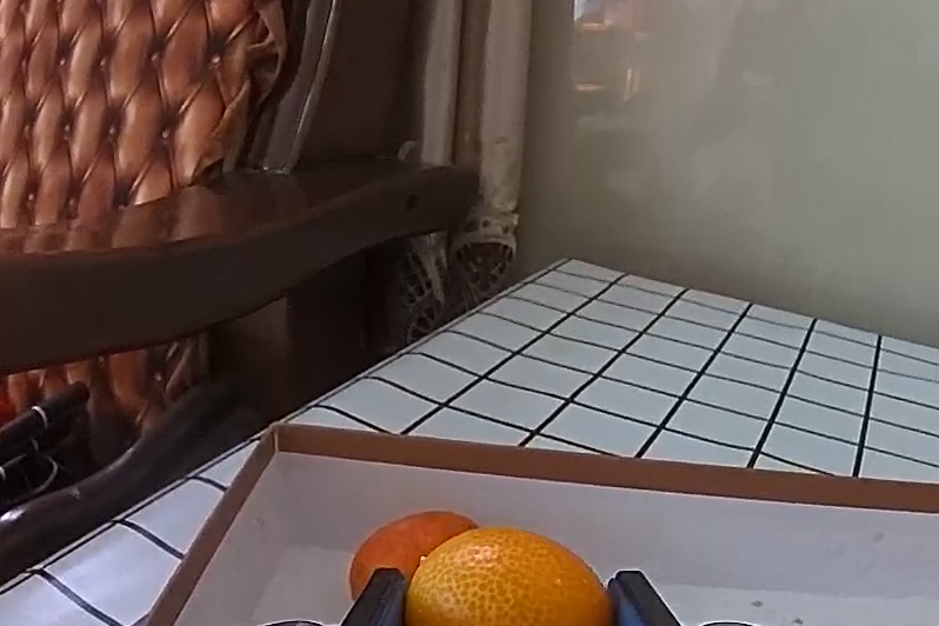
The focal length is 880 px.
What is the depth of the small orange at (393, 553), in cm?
25.2
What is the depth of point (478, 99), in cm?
63.6
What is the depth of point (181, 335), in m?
0.390
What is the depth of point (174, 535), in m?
0.288
